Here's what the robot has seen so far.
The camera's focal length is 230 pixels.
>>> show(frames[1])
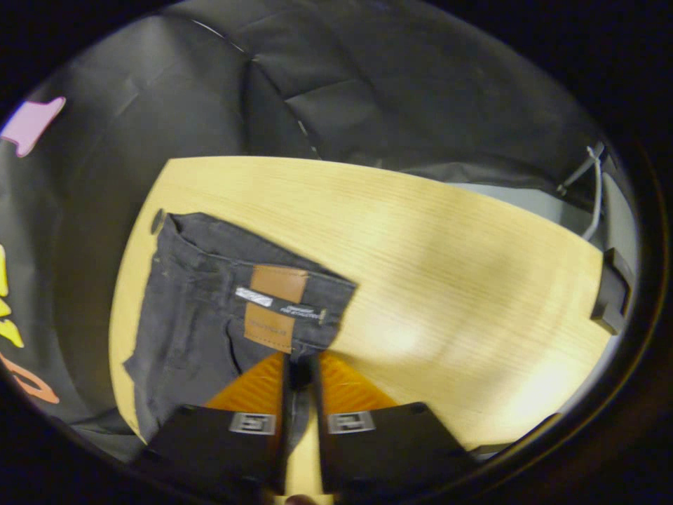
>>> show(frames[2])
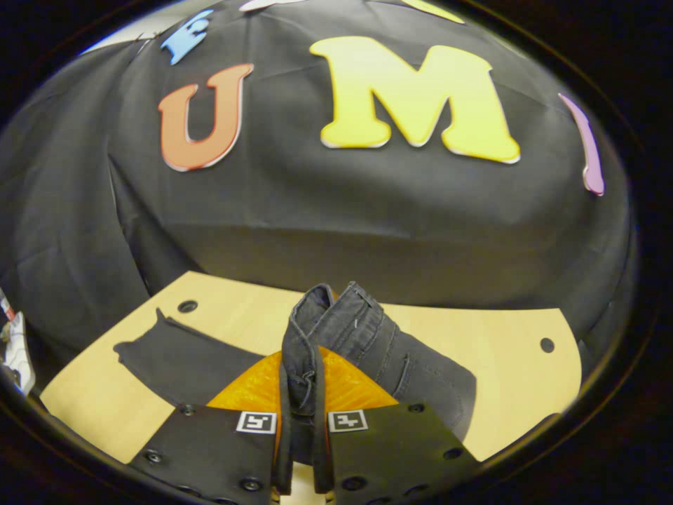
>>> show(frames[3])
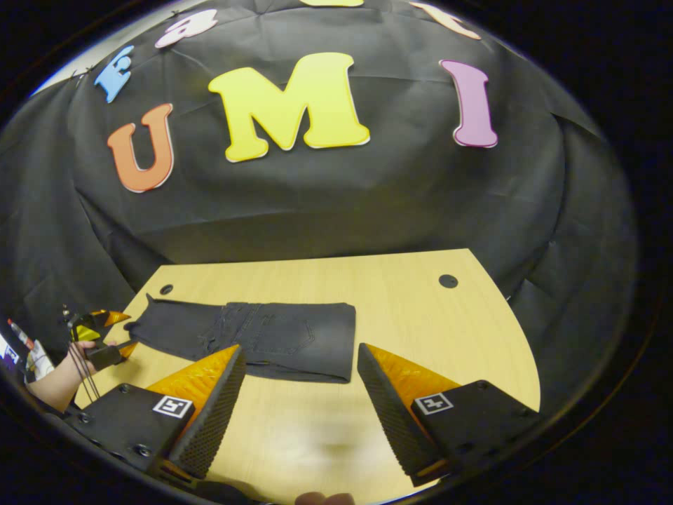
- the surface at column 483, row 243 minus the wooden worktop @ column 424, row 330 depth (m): 0.225
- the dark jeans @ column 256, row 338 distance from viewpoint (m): 0.386
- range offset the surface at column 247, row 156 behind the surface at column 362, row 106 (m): 0.066
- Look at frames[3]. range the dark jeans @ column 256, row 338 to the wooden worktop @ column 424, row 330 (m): 0.345
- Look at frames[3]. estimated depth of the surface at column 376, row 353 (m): 0.129
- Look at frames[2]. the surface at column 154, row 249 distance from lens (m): 0.543
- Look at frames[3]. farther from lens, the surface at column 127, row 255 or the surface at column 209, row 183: surface at column 127, row 255
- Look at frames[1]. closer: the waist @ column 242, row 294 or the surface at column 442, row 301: surface at column 442, row 301
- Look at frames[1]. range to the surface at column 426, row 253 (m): 0.132
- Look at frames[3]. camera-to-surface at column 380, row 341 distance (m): 0.411
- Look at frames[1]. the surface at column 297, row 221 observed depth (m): 0.172
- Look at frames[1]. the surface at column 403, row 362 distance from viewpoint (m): 0.119
